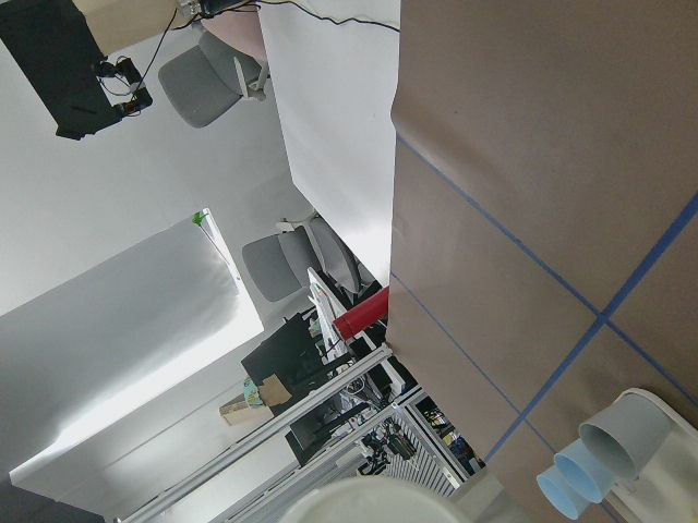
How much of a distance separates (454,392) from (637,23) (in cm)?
94.5

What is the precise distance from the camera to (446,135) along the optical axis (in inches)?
26.75

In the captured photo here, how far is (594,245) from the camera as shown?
55.1cm

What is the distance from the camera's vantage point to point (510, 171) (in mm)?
605

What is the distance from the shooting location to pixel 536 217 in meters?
0.611

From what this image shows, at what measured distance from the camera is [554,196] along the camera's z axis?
1.858 feet

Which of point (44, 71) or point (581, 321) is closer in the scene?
point (581, 321)

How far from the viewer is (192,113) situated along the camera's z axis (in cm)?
222.9

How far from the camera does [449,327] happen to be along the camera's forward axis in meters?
1.008

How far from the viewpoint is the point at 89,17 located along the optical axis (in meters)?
0.989

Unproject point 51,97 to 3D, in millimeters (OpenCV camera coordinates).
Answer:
(-616, -336, 1038)

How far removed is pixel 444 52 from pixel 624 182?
0.256 meters

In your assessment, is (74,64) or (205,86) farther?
(205,86)

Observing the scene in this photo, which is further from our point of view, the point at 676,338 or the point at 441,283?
the point at 441,283

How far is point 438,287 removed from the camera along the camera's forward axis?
954mm

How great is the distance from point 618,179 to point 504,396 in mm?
588

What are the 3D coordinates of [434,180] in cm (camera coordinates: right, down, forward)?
(12.8, -12.1, 76.5)

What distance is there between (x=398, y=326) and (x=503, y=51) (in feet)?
2.814

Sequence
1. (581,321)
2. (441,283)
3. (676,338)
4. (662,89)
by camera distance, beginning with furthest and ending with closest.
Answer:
1. (441,283)
2. (581,321)
3. (676,338)
4. (662,89)

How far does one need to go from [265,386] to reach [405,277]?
1.302 metres

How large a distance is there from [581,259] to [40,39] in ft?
3.353

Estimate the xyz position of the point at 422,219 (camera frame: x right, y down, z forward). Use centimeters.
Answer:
(12.4, -6.9, 86.7)

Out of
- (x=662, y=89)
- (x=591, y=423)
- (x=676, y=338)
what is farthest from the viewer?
(x=591, y=423)
